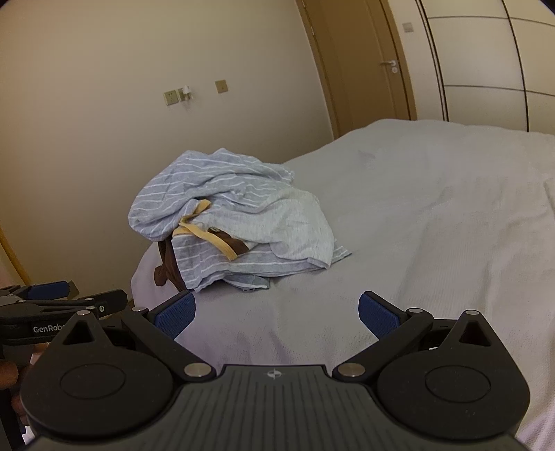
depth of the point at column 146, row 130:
114.7 cm
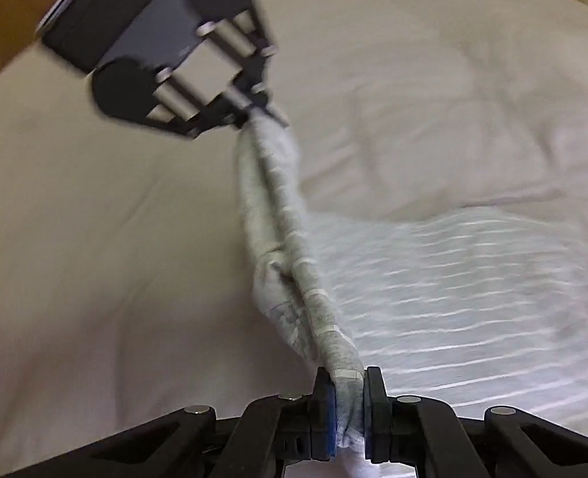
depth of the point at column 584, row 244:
43.7 cm
